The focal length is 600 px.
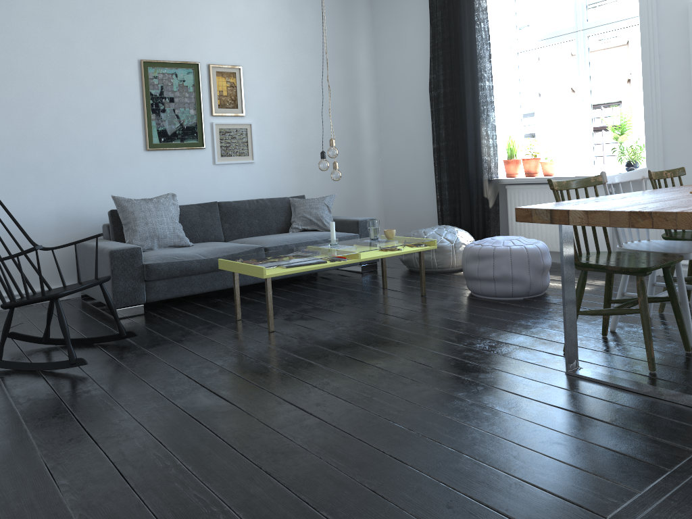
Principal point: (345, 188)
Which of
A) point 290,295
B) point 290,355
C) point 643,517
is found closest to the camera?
point 643,517

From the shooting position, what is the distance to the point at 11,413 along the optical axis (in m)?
2.45

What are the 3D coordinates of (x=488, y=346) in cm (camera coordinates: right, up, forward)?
(72, -80, 300)

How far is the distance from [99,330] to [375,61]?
14.4 ft

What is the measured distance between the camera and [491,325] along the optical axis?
3368mm

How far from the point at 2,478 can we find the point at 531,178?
4.49 meters

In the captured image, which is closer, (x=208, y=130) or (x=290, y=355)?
(x=290, y=355)

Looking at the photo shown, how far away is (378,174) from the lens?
22.9 feet

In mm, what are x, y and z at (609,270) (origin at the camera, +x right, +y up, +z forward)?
(1147, -358, 2592)

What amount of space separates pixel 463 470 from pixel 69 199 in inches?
166

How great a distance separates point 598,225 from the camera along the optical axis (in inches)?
89.4

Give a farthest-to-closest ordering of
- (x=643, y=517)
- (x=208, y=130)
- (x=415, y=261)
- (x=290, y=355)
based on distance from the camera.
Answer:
(x=208, y=130) > (x=415, y=261) > (x=290, y=355) > (x=643, y=517)

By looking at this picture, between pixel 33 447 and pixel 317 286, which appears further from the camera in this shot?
pixel 317 286

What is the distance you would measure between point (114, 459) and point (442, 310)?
89.9 inches

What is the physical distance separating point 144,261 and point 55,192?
4.18ft

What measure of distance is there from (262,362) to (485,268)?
1.76 m

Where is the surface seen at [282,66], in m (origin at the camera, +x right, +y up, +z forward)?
(-0.66, 1.27, 6.22)

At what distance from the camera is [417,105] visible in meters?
6.45

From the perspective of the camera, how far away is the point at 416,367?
273cm

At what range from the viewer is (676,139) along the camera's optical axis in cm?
433

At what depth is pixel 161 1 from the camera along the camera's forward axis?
545 centimetres

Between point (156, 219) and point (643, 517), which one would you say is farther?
point (156, 219)

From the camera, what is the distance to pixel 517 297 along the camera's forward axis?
398 cm
